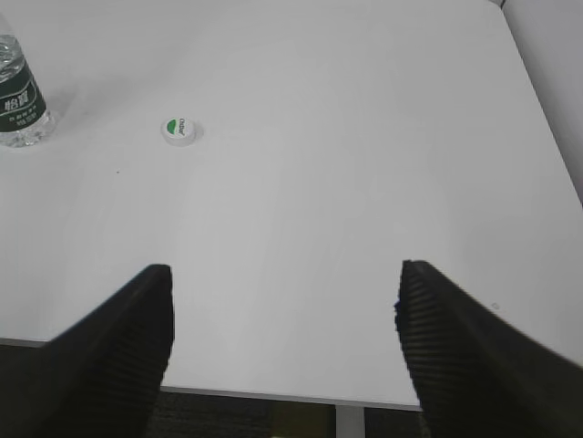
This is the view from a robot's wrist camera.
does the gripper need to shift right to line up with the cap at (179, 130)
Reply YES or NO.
NO
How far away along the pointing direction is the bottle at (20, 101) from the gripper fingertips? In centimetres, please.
31.0 cm
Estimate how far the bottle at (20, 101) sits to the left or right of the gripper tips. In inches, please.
left 9.2 in
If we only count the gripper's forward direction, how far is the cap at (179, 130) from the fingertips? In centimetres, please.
35.5 cm
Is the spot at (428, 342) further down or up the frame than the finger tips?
down
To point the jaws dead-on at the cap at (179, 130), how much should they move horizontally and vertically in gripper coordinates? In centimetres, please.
left 10.6 cm, down 5.0 cm
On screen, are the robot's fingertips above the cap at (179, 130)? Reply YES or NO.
NO
